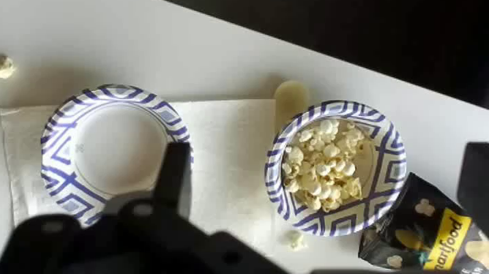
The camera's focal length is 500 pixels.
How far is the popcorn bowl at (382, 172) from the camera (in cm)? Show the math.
Physical span ~ 15.0 cm
Edges: (272, 205), (398, 132)
Span in the image = sqrt((398 - 272)**2 + (205 - 132)**2) = 146 px
Depth = focal length * physical span / span in the image = 500 * 15.0 / 146 = 51.4 cm
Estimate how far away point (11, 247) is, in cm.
10.1
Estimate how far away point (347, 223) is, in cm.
54.2
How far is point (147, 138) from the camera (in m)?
0.525
